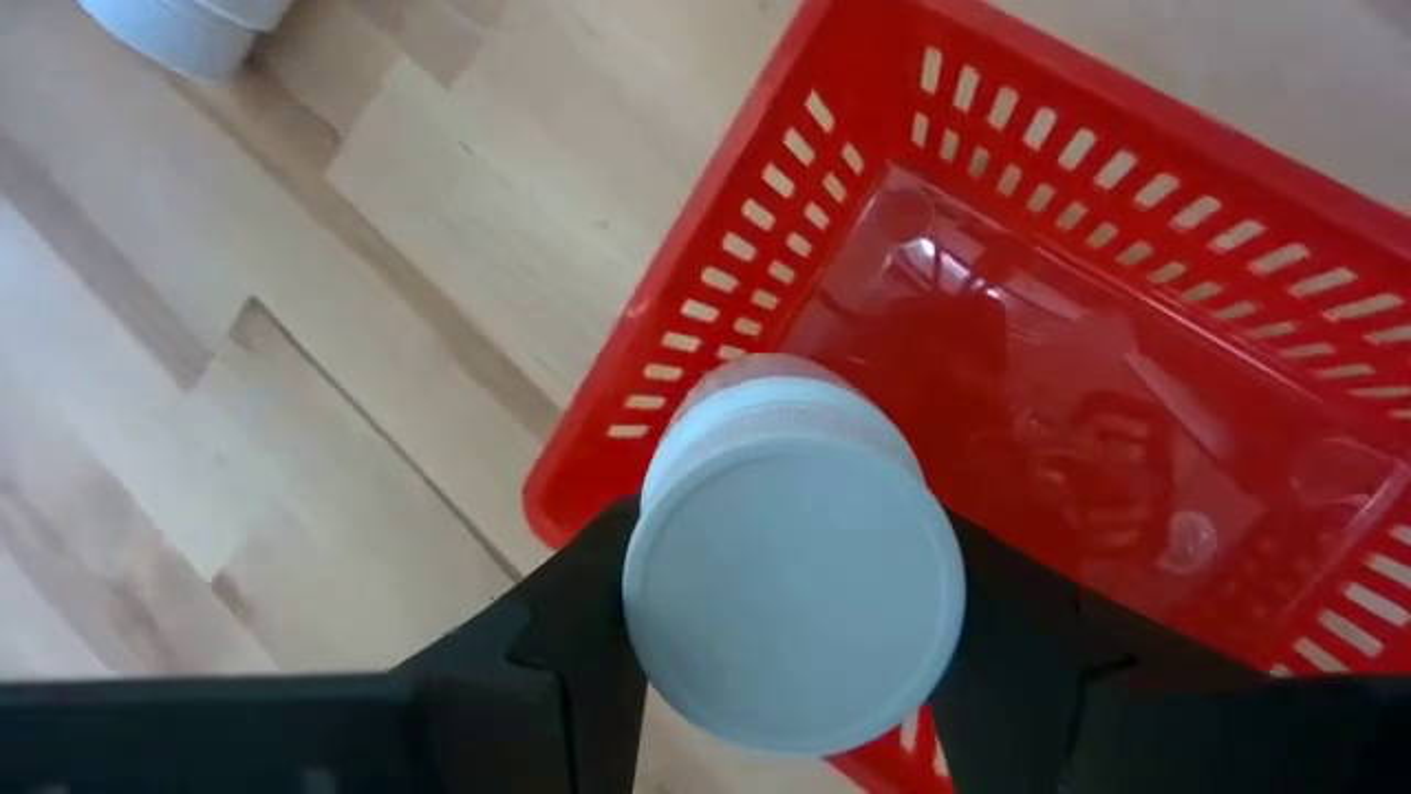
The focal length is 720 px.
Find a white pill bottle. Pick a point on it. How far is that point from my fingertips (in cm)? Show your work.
Where the fingertips would meet: pixel (778, 528), depth ≈ 11.0 cm
White pill bottle: pixel (796, 578), depth ≈ 7.5 cm
Forward = object depth − fingertip depth = 7.5 − 11.0 = -3.5 cm
Right of the fingertips ≈ -0.1 cm
Down from the fingertips ≈ -0.1 cm
Total distance = √(forward² + right² + down²) = √((-3.5)² + (-0.1)² + (-0.1)²) = 3.5 cm
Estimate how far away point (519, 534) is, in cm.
19.9
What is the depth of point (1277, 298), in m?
0.127
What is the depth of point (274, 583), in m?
0.224
